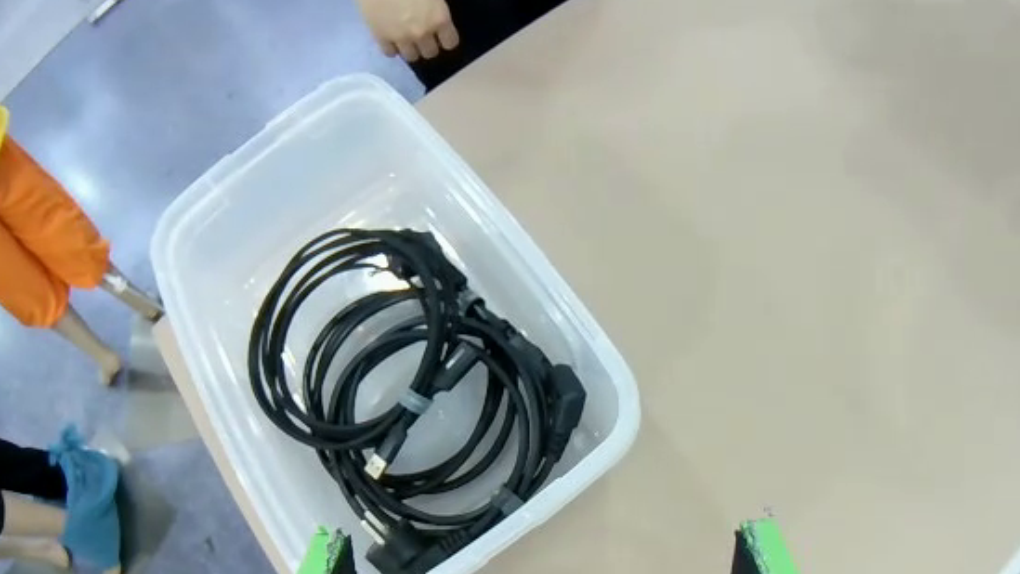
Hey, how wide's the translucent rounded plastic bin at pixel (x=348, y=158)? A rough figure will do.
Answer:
21 cm
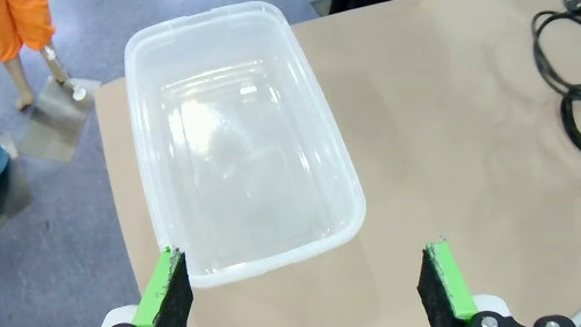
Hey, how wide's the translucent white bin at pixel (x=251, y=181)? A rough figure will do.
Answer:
21 cm
